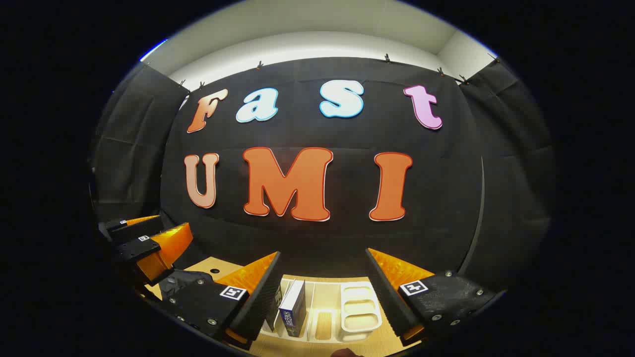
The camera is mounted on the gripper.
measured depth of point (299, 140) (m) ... 0.587
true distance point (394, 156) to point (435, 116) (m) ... 0.355
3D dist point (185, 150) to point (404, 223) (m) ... 1.189
